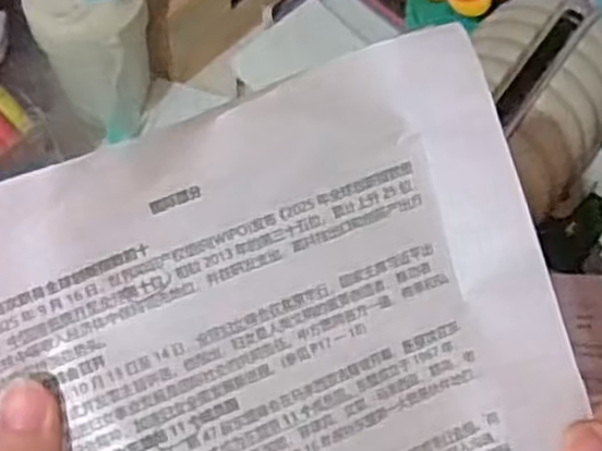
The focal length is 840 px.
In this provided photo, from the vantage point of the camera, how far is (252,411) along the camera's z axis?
0.894 feet

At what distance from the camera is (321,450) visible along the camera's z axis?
0.906 ft

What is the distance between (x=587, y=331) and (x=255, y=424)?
38.0cm

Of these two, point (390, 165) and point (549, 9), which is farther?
point (549, 9)

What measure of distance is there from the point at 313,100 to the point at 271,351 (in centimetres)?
8.4

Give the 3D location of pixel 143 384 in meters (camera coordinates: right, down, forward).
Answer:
(-0.051, 0.051, 0.267)

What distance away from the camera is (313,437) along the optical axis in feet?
0.907

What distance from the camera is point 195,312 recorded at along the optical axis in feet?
0.902

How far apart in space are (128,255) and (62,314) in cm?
2.8

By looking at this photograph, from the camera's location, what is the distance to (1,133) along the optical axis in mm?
625

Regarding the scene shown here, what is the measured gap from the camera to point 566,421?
0.299m

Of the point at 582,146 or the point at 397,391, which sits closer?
the point at 397,391

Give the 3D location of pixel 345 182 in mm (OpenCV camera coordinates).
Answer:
(15, -14, 282)

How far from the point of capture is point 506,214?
27.9 cm

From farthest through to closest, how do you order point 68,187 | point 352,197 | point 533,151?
point 533,151 > point 352,197 > point 68,187

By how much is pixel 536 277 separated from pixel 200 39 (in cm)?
50.7

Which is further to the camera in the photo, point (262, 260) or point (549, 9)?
point (549, 9)

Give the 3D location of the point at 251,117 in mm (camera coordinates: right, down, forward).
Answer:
(-16, -35, 269)

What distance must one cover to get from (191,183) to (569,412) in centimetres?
15.5

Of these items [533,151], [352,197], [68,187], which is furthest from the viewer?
[533,151]

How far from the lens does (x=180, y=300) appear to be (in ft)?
0.897

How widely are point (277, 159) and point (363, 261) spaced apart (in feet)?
0.152

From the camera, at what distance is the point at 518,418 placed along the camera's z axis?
29.7cm
